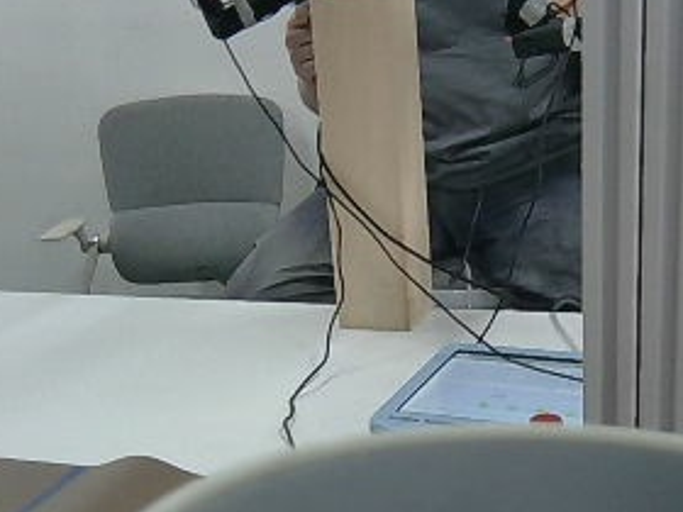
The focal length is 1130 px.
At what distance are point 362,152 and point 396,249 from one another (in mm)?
120

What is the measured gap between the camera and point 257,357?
4.330 ft

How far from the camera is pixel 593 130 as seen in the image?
23.23 inches

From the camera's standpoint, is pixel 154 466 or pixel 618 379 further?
pixel 154 466

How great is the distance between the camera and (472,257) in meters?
1.659

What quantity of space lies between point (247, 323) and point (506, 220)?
42.6 centimetres

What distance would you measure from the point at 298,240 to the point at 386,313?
0.305 meters

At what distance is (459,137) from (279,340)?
463 millimetres

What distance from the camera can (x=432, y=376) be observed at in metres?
1.122

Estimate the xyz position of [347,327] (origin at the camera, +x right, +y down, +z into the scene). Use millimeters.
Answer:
(8, 88, 1382)

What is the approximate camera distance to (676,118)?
1.877ft

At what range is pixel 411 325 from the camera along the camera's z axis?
1362 mm

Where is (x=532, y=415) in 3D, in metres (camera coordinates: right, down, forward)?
(0.173, 0.144, 1.004)

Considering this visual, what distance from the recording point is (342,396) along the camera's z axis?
46.33 inches

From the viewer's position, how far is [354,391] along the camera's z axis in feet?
3.877

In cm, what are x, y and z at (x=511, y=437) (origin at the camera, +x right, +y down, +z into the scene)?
(2.3, 2.5, 15.2)

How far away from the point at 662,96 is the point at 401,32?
767 mm

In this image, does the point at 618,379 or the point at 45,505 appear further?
the point at 45,505

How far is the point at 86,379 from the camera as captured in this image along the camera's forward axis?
1300 millimetres

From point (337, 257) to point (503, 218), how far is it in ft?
1.211
